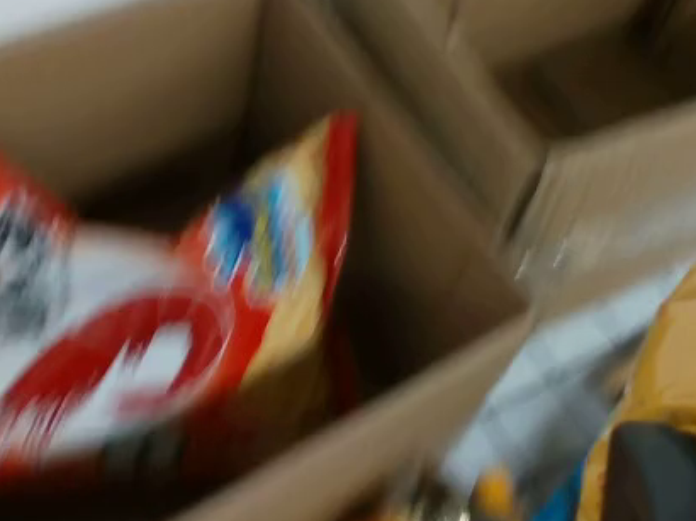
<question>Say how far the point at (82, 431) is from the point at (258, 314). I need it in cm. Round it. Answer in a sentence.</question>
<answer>The distance is about 8 cm.</answer>
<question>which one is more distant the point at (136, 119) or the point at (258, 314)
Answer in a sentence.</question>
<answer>That's the point at (136, 119).</answer>
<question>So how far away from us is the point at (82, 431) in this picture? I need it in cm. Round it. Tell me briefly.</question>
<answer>Around 41 cm.</answer>
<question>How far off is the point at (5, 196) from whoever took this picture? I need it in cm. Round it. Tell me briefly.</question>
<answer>Close to 41 cm.</answer>
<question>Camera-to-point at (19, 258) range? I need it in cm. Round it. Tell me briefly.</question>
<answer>Roughly 40 cm from the viewpoint.</answer>
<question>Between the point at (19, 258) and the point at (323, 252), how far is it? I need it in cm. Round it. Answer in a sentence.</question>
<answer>They're about 13 cm apart.</answer>
